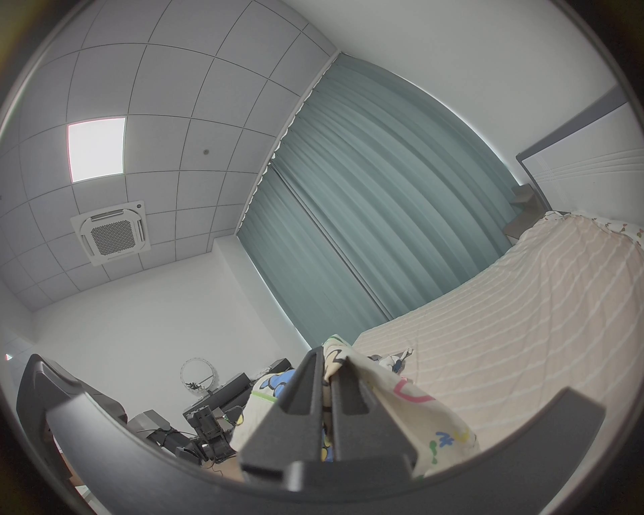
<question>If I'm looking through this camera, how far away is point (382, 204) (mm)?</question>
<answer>1543</answer>
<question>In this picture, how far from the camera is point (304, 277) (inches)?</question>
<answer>93.7</answer>
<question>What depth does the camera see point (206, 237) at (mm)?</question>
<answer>2711</answer>
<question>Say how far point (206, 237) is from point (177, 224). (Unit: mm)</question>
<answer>696</answer>
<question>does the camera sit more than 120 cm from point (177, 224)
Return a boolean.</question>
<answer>True</answer>
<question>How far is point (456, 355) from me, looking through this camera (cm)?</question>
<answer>57.5</answer>
